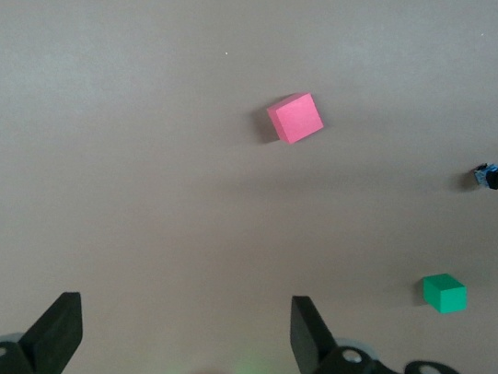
Which direction along each gripper axis, and how far, to get the fingertips on the pink cube at [295, 116]?
a) right: 14.2 centimetres, up: 12.7 centimetres and forward: 40.0 centimetres b) right: 14.2 centimetres, down: 12.7 centimetres and forward: 40.0 centimetres c) left: 14.2 centimetres, down: 12.7 centimetres and forward: 40.0 centimetres d) left: 14.2 centimetres, up: 12.7 centimetres and forward: 40.0 centimetres
a

